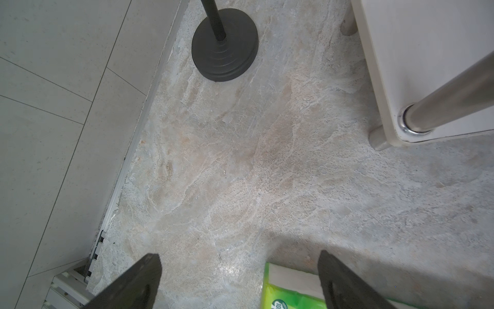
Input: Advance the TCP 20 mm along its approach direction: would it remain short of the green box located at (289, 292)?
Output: yes
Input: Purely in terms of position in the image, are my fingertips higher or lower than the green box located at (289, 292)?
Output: higher
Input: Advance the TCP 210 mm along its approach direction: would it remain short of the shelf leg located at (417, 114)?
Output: no
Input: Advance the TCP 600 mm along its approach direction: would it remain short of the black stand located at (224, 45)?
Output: no
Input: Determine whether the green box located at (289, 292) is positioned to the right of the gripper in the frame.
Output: yes
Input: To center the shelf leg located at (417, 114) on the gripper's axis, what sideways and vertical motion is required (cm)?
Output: 15.1 to the right, 5.5 up
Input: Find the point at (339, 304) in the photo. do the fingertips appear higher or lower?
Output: higher
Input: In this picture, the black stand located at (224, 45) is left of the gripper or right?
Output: left
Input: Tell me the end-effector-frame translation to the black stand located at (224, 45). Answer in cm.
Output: 2.5 to the left, 11.7 up, 25.3 forward
